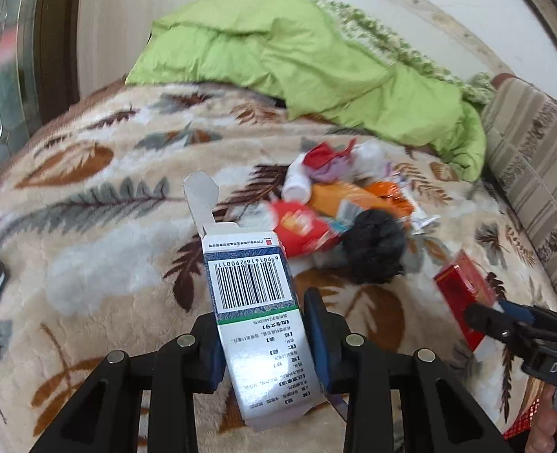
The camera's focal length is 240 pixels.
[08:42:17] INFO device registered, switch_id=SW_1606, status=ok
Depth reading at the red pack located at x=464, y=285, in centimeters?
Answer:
About 13.5 centimetres from the camera.
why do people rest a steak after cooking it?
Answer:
resting lets the juices settle so less runs out when you cut it.
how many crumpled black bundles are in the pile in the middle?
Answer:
there's one crumpled black bundle in the pile.
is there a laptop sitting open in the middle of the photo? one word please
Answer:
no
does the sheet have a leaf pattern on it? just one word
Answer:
yes
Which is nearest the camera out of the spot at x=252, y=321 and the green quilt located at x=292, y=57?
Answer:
The spot at x=252, y=321 is closer to the camera.
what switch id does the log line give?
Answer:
the switch id is SW_1606.
